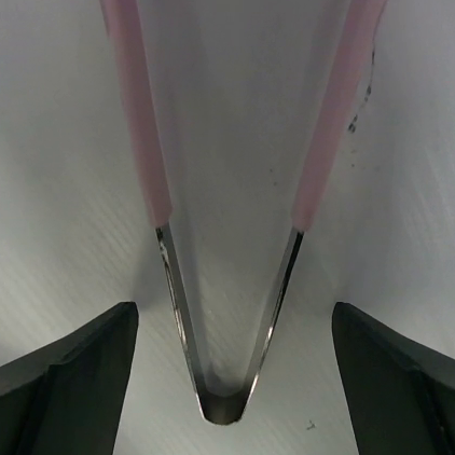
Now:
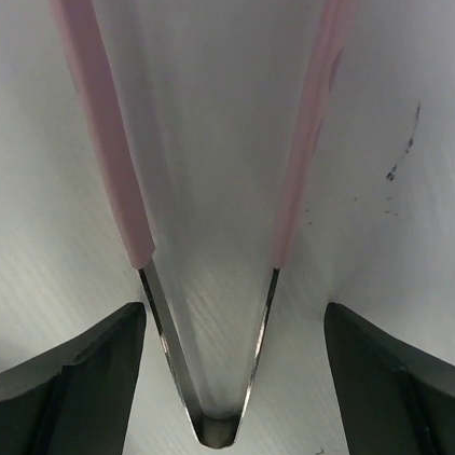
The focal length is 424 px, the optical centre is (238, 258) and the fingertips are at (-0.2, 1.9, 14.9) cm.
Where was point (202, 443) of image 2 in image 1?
[208, 420]
